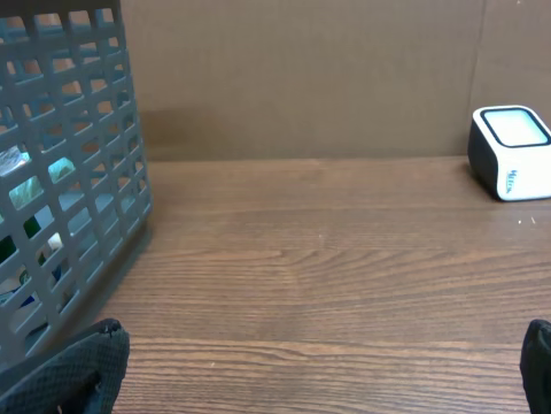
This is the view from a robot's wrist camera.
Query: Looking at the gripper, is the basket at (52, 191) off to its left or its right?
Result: left
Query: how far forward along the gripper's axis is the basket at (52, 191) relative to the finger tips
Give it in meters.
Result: 0.167 meters
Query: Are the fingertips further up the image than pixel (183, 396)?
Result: yes
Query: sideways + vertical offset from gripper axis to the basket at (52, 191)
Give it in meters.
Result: 0.188 meters left, 0.031 meters down
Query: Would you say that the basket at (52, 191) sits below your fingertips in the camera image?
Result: no
